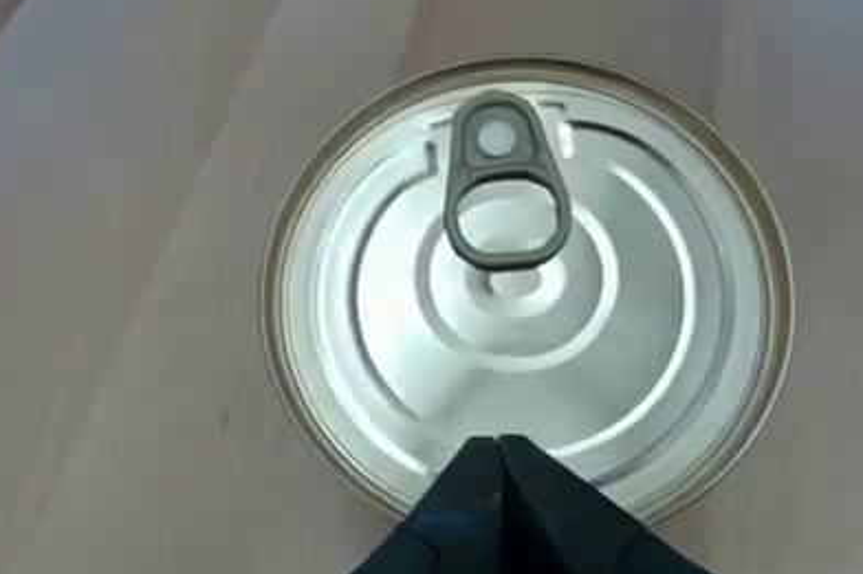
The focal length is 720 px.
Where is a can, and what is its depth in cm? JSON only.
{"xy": [529, 269], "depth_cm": 11.1}
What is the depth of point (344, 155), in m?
0.115
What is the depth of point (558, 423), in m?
0.107
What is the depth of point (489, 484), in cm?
8.8
